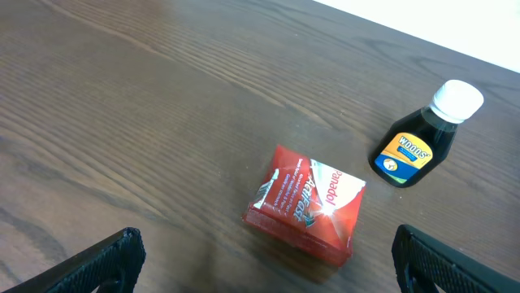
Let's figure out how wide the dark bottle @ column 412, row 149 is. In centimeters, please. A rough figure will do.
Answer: I'd estimate 5 cm.
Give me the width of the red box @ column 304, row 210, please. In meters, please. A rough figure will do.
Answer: Roughly 0.08 m.
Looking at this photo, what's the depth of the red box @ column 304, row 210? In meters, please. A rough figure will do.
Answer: Around 0.20 m.
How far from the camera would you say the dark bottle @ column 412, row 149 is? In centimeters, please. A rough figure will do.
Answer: The camera is 23 cm from the dark bottle @ column 412, row 149.
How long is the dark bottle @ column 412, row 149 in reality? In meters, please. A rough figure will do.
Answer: Maybe 0.11 m.
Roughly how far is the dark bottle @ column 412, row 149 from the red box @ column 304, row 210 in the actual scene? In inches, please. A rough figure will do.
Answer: Roughly 5 in.
